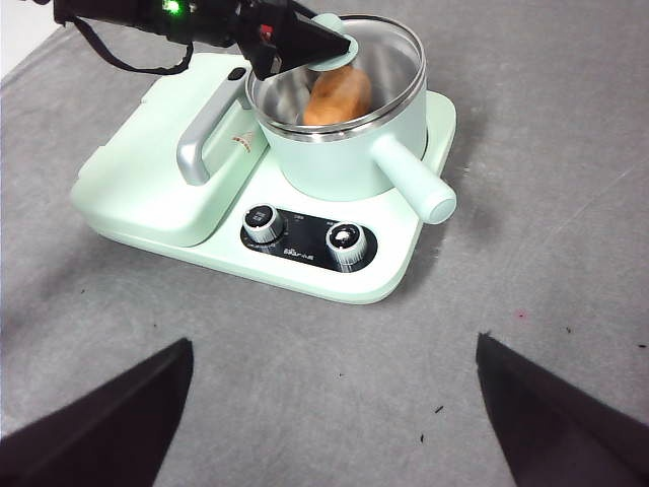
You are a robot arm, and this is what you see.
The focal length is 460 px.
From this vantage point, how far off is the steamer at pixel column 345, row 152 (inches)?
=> 15
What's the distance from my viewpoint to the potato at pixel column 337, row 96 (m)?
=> 0.39
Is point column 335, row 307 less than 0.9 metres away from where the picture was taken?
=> Yep
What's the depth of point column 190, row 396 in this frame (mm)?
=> 410
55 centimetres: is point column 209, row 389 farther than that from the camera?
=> Nope
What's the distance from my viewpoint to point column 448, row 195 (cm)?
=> 33
